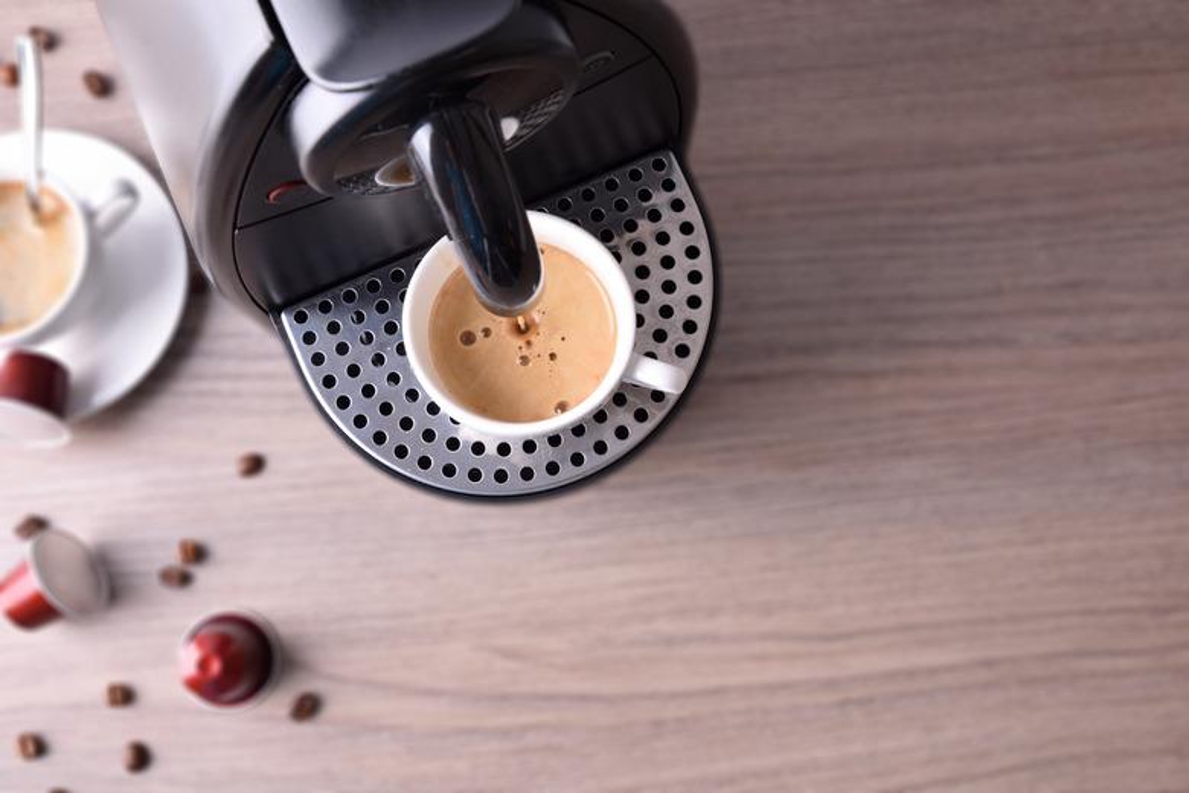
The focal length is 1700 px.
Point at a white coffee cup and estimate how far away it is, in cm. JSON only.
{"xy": [622, 316], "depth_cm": 49.6}
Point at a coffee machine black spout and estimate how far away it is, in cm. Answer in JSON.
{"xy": [479, 203], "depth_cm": 42.0}
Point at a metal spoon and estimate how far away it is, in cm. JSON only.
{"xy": [31, 118], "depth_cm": 59.8}
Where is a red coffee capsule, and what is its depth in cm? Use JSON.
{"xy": [229, 659], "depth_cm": 58.7}
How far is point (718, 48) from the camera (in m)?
0.623
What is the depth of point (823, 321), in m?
0.617
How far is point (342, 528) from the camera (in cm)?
61.2
